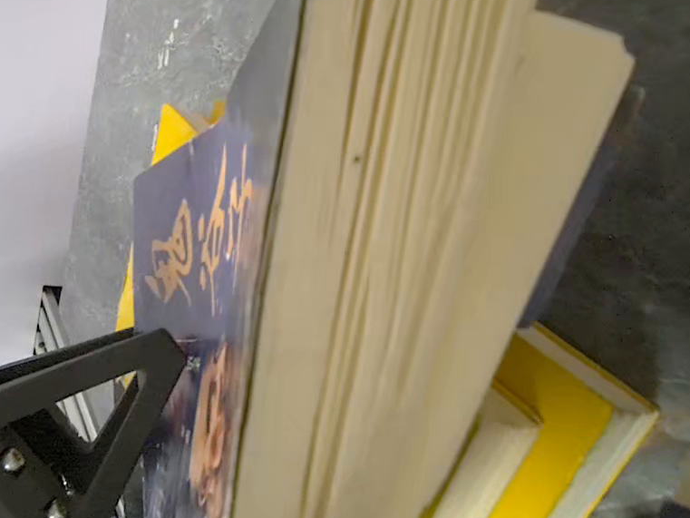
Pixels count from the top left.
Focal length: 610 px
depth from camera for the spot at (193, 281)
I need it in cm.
20.6
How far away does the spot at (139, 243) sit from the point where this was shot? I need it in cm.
26.2
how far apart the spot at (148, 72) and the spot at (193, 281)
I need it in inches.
10.6
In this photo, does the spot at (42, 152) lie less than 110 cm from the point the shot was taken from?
Yes.
